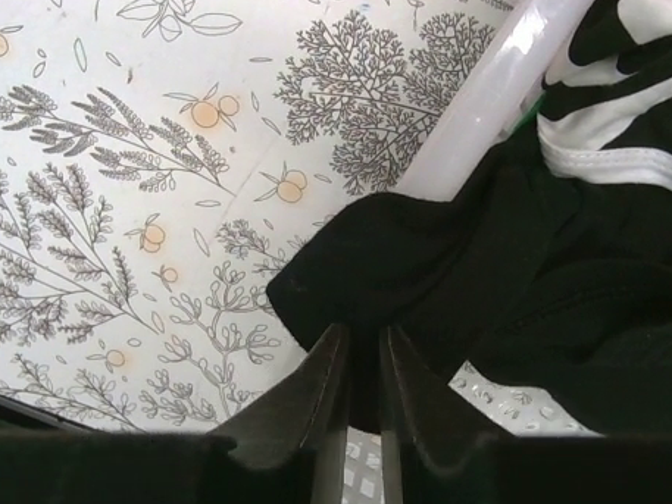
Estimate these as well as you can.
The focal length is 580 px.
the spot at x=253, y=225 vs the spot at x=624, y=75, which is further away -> spot at x=253, y=225
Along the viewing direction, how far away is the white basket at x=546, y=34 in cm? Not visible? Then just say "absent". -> 12.9
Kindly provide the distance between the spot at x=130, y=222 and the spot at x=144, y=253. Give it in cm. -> 1.5
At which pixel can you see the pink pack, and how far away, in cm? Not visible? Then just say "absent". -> absent
